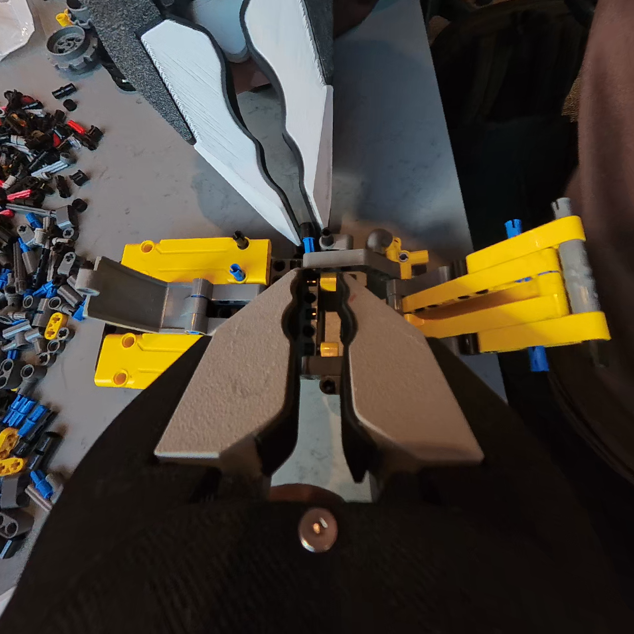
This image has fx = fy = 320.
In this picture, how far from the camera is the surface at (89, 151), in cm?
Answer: about 22.1 cm
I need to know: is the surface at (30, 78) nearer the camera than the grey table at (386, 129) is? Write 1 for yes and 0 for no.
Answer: 0
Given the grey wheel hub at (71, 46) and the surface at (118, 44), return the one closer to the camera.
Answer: the surface at (118, 44)
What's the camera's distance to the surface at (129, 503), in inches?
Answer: about 2.3 in
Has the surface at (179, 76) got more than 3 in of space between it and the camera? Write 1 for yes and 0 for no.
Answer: 1
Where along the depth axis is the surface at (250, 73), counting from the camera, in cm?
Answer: about 16.9 cm
